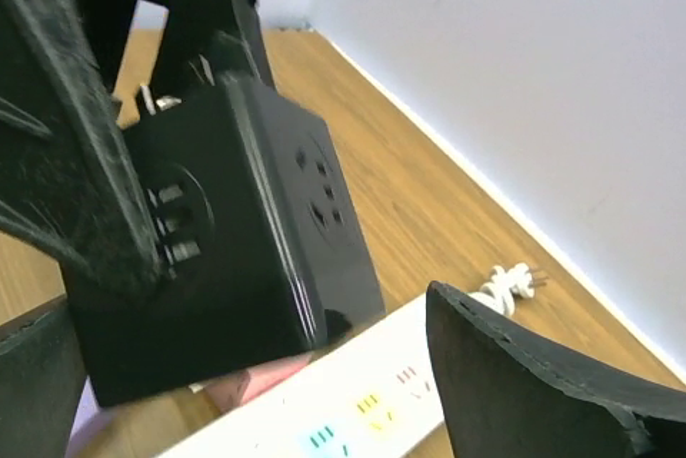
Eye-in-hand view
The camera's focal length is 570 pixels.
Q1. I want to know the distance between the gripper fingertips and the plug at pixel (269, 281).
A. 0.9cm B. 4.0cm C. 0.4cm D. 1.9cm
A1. B.

